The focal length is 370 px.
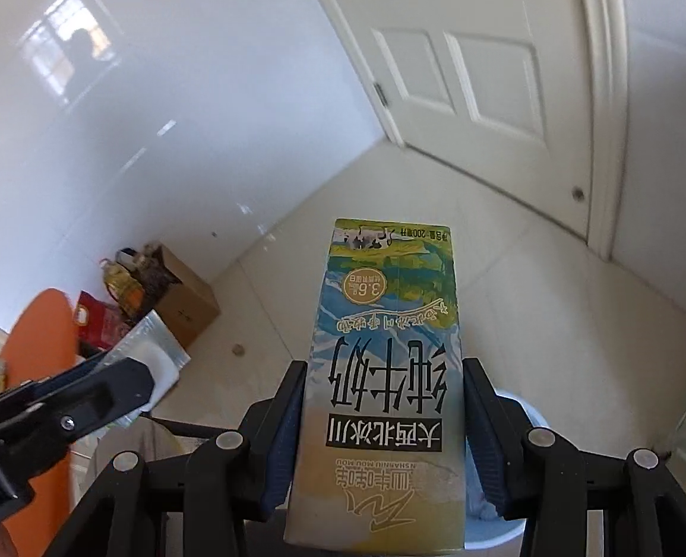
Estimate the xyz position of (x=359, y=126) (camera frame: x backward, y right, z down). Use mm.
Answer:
(-1447, 60, -639)

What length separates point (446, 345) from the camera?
0.381 ft

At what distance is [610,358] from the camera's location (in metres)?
0.664

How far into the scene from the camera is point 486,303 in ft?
2.955

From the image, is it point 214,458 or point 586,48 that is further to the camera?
point 586,48

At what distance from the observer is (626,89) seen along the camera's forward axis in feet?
1.377

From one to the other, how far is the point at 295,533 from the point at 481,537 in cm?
49.7

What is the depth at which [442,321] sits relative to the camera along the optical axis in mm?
122

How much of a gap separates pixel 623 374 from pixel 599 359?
7.2 cm

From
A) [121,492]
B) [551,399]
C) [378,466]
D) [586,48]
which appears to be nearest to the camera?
[121,492]

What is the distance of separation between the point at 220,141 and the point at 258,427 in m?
1.315

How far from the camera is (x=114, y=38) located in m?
0.812

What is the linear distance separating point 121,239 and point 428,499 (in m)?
1.424

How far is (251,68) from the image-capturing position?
1112mm

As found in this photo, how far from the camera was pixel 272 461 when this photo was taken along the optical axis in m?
0.079

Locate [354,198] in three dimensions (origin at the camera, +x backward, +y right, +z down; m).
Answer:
(-1.371, 0.040, -0.305)

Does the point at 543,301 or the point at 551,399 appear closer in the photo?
the point at 551,399

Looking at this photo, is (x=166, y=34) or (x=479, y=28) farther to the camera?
(x=166, y=34)

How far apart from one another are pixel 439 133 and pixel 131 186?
1.097 meters

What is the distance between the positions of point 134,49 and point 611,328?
1.591 m

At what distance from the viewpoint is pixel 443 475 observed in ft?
0.297

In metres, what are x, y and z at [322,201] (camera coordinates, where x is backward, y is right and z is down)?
(-1.443, -0.086, -0.306)

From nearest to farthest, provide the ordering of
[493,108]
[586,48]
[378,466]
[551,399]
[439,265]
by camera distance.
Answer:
[378,466] < [439,265] < [586,48] < [551,399] < [493,108]
